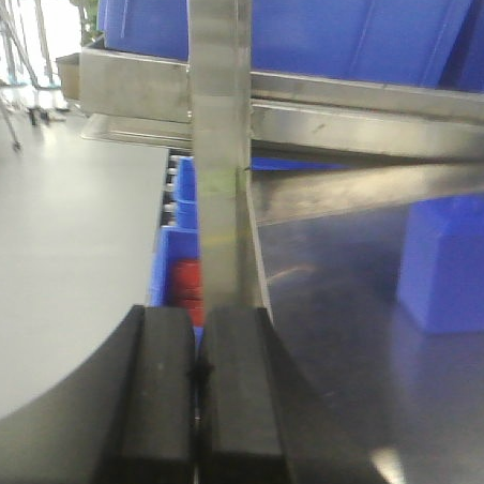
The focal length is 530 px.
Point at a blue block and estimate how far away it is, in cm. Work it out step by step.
Position in the image: (459, 253)
Edges: (448, 332), (468, 196)
Apparent size = √((468 − 448)² + (332 − 196)²) = 137 px
True size ≈ 8.3 cm
Distance = focal length × true size / apparent size = 530 × 8.3 / 137 = 32.1 cm
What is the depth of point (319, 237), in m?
0.443
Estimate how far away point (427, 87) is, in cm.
68.4
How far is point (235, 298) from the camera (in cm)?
49.9
